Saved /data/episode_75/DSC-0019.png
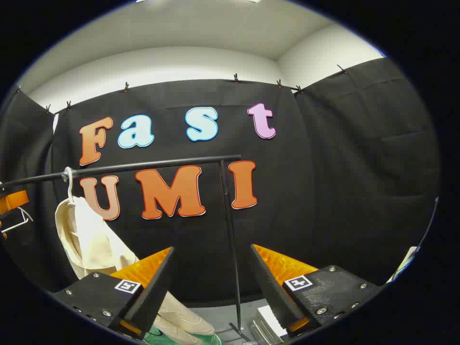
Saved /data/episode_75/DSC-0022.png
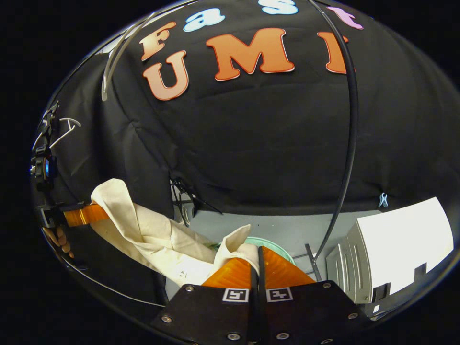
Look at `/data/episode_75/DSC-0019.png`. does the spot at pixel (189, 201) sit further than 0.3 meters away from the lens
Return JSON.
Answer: {"answer": true}
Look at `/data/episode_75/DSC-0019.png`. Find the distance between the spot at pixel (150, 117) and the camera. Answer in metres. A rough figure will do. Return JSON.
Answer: {"answer_m": 0.85}
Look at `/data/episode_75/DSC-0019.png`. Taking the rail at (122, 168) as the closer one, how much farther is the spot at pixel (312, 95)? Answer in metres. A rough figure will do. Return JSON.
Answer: {"answer_m": 0.72}
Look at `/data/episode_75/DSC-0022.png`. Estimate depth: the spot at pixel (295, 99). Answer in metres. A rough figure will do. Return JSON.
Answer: {"answer_m": 0.60}
